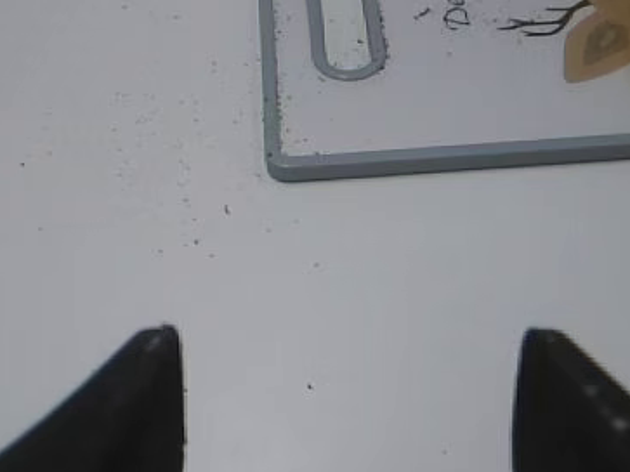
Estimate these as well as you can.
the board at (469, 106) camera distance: 17.2 inches.
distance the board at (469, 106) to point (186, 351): 7.5 inches.
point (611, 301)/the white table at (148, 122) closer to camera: Point (611, 301).
